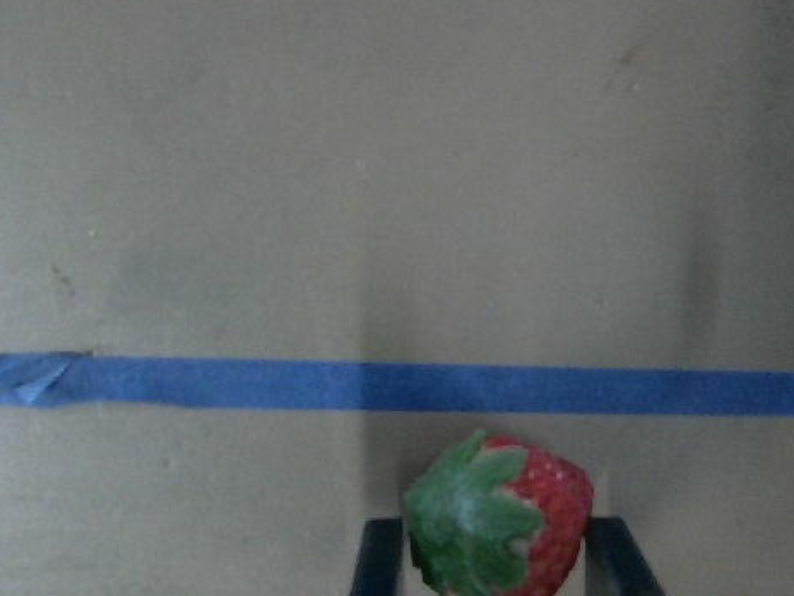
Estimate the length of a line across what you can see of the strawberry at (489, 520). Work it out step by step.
Physical size ≈ 3.2 cm
Edges: (404, 496), (578, 546)
Apparent size = √((578 − 404)² + (546 − 496)²) = 181 px
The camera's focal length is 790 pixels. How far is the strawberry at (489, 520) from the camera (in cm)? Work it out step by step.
Distance = focal length × physical size / apparent size = 790 × 3.2 / 181 = 14.0 cm
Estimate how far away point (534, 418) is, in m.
0.16
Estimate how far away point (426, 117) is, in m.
0.15
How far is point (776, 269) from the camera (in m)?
0.16
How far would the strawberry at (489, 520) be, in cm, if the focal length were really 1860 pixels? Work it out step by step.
Distance = focal length × physical size / apparent size = 1860 × 3.2 / 181 = 32.9 cm
